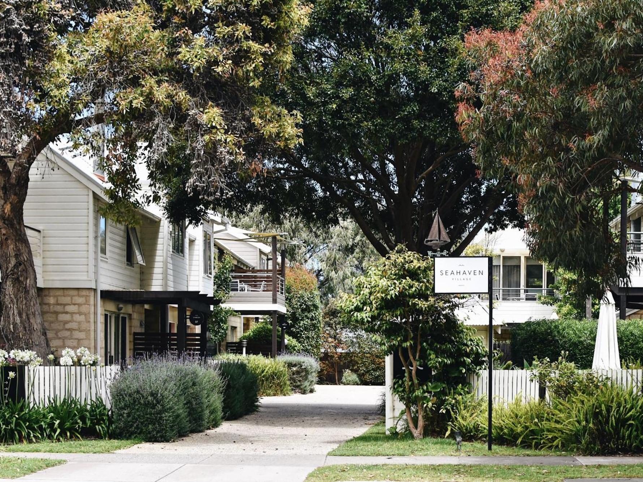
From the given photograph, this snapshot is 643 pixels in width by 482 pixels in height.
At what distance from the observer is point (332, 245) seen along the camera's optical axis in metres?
52.2

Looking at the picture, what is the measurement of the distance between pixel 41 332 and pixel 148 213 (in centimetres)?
982

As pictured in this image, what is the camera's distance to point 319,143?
1844 cm

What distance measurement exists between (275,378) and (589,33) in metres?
20.5

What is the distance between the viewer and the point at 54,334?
22.3 m

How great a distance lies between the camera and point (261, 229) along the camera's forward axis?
1981 inches

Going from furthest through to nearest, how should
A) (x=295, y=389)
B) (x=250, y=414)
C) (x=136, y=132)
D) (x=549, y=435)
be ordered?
1. (x=295, y=389)
2. (x=250, y=414)
3. (x=136, y=132)
4. (x=549, y=435)

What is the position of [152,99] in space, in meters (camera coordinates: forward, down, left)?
(15.16, -2.46, 2.92)

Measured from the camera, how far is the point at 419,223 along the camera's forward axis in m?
23.2

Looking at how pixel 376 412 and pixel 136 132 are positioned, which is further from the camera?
pixel 376 412

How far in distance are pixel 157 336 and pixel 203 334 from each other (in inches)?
61.6

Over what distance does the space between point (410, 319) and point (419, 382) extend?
3.69ft

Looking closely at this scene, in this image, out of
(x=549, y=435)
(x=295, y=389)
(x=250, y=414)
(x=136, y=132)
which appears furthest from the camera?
(x=295, y=389)

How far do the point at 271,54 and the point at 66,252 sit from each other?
30.1 feet

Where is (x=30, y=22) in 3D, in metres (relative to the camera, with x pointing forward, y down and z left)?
(14.74, -3.67, 4.89)

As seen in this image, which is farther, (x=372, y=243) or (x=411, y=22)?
(x=372, y=243)

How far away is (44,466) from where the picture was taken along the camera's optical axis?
1126cm

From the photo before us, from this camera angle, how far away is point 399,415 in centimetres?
1510

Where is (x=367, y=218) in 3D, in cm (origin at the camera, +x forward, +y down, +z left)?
(2601, -65, -135)

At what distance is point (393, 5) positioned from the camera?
1876 cm

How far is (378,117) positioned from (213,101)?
12.1ft

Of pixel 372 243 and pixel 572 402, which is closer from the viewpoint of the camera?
pixel 572 402

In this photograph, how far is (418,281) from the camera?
14.3 m
